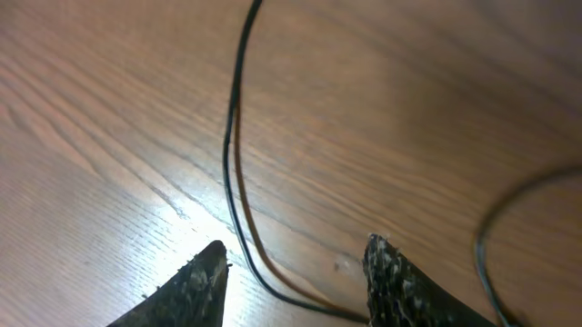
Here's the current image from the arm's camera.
Operator: What's the range from the camera to the spot at pixel x=403, y=141?
Robot: Approximately 21 cm
Operator: Guess how far the spot at pixel x=306, y=221 is from the lens.
Robot: Approximately 23 cm
Operator: distance camera the spot at pixel x=100, y=113
Robot: Approximately 25 cm
Operator: How far is the spot at pixel x=195, y=276 from where the picture was taken?
Robot: Approximately 7 cm
